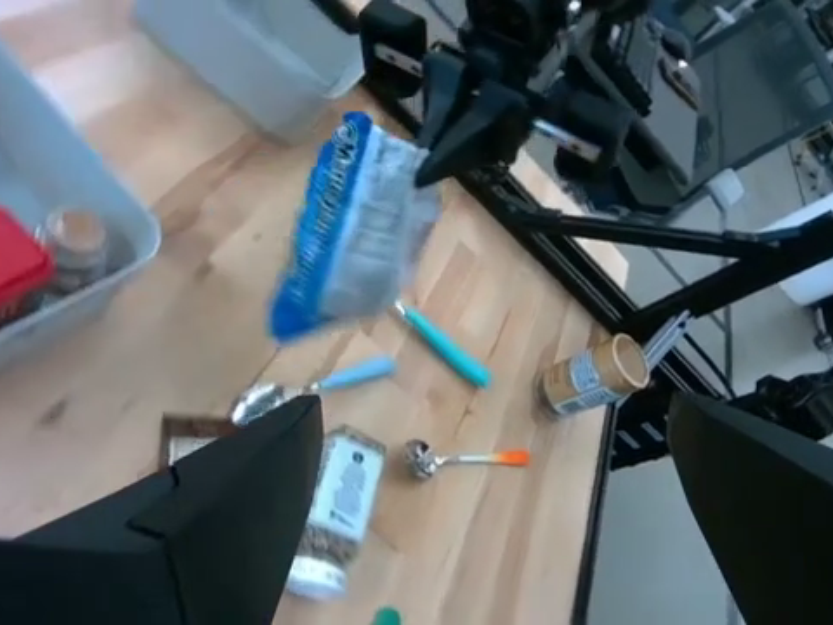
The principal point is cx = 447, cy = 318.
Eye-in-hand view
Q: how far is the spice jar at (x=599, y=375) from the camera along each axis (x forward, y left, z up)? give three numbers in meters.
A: (0.566, -0.153, -0.058)
